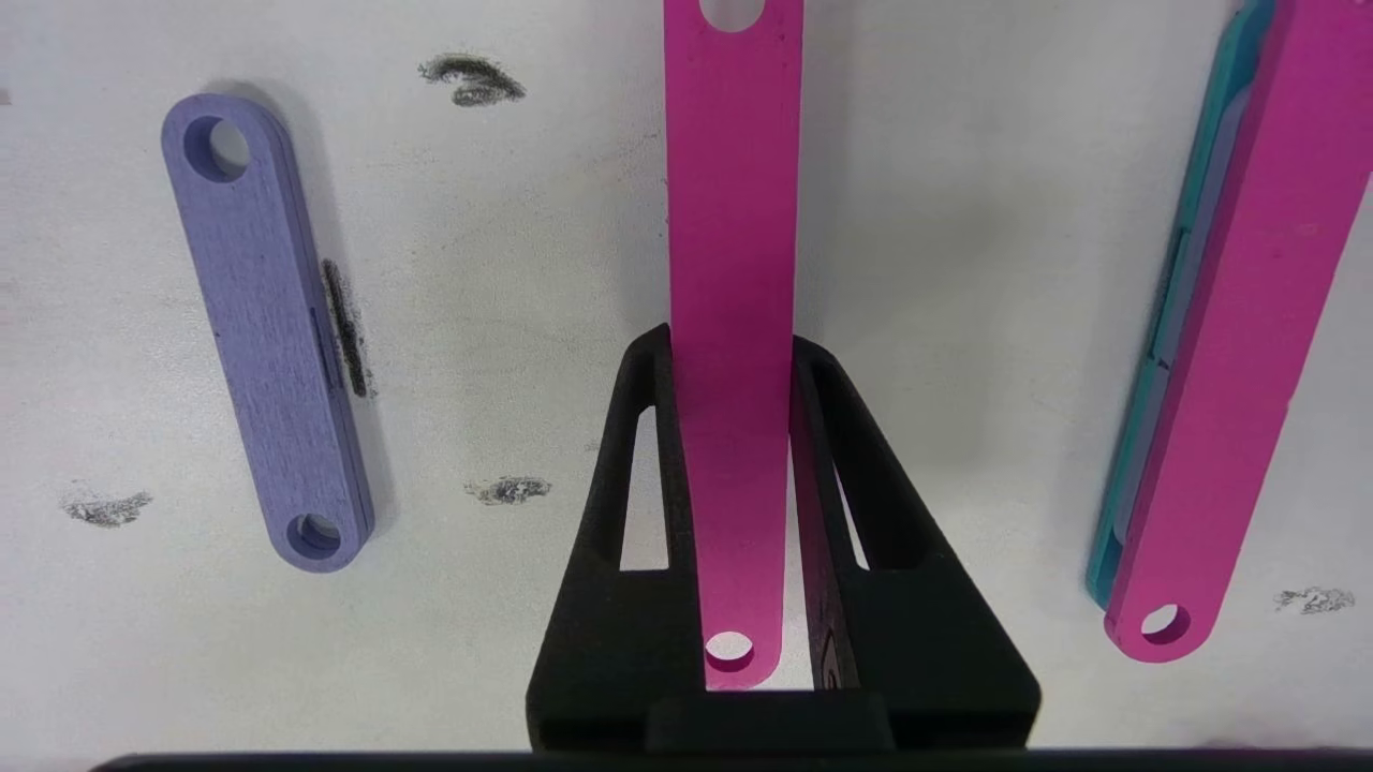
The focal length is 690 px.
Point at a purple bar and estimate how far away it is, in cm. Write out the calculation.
Pixel: (269, 331)
Edge pixels: (212, 93), (343, 567)
Span in the image = sqrt((343 - 212)**2 + (567 - 93)**2) = 492 px
Physical span ~ 8.7 cm
Distance from the camera = focal length * physical span / span in the image = 690 * 8.7 / 492 = 12.2 cm
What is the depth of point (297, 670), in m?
0.153
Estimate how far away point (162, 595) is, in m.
0.147
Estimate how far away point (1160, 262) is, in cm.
12.5
